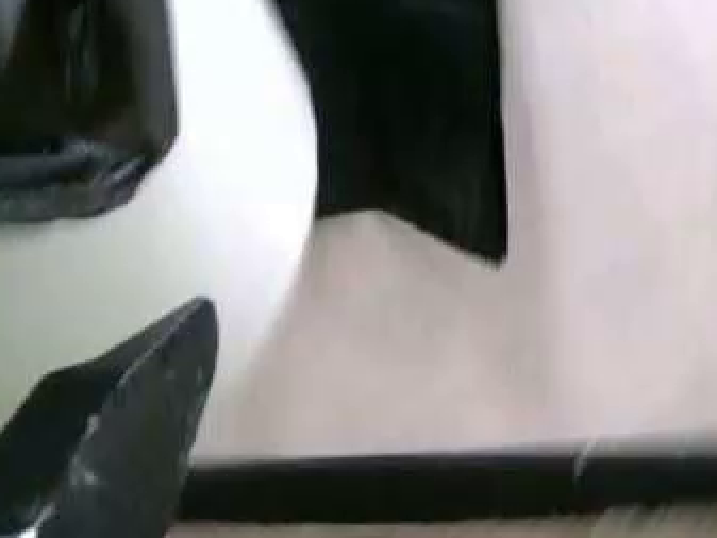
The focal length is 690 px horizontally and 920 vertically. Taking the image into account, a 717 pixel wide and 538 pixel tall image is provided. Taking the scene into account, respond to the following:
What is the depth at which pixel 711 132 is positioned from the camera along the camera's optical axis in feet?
1.41

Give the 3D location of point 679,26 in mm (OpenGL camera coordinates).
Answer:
(197, 112, -412)

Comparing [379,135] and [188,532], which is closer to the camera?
[379,135]

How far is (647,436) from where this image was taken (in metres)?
0.52

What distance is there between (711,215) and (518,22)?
16.3 cm

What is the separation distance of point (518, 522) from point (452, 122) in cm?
28.1

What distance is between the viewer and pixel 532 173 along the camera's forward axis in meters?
0.47

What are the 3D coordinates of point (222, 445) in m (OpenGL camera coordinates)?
(-0.115, -0.113, -0.599)

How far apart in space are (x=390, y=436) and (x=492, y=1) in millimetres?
291

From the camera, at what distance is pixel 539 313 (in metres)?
0.50

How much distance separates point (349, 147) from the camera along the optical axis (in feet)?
1.47

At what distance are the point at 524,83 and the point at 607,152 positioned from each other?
65 millimetres

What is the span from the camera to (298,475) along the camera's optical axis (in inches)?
23.41

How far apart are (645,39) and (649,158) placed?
59 mm

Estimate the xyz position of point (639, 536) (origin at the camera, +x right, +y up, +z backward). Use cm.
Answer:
(21.9, -15.7, -51.7)

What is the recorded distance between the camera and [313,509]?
600mm

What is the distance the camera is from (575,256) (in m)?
0.48

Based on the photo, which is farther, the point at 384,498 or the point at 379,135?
the point at 384,498

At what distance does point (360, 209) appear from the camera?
495 millimetres

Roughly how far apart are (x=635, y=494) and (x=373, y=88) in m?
0.33
